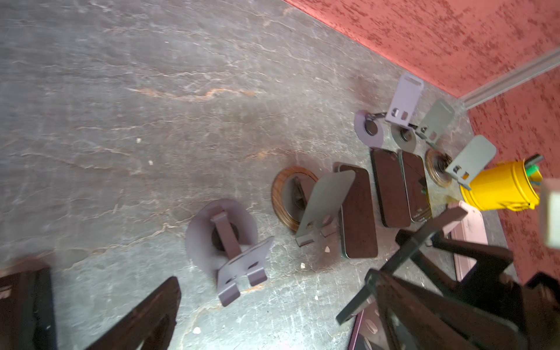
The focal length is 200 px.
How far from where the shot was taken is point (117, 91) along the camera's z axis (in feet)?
0.794

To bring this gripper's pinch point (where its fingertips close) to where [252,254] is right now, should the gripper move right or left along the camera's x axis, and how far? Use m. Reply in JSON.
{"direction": "left", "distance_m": 0.025}

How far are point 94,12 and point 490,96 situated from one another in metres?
1.034

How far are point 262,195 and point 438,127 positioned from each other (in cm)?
40.2

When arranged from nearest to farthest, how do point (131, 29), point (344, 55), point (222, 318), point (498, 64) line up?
1. point (222, 318)
2. point (131, 29)
3. point (344, 55)
4. point (498, 64)

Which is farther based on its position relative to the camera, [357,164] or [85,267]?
[357,164]

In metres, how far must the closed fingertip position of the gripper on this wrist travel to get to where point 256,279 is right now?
0.157

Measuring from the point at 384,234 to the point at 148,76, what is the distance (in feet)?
1.448

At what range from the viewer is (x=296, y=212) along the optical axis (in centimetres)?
28.4

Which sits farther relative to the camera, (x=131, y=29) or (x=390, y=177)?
(x=390, y=177)

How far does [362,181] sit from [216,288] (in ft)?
0.930

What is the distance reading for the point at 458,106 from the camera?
2.143 ft

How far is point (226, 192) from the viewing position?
262 millimetres

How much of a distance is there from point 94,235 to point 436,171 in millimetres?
630

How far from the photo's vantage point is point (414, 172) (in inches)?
17.02

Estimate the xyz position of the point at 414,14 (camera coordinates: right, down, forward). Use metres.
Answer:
(0.325, -0.352, 0.467)

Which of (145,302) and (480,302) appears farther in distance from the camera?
(480,302)

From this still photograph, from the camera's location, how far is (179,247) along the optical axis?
22.3 centimetres

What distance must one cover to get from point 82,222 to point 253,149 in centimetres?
20.3

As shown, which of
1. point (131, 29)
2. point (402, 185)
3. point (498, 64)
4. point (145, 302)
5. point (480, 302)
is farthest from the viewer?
point (498, 64)

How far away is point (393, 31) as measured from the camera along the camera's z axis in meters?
0.506

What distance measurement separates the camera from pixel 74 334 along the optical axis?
0.173 m

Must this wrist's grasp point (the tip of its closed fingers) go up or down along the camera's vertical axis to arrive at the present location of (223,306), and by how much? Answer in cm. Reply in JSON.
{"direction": "down", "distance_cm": 8.2}

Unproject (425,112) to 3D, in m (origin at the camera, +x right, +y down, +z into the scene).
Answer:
(0.407, -0.158, 0.545)

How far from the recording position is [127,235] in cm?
20.7

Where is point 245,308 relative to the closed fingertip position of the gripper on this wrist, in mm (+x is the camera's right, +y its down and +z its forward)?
(-38, 98, 139)

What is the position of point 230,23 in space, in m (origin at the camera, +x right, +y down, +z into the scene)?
(-0.084, -0.248, 0.347)
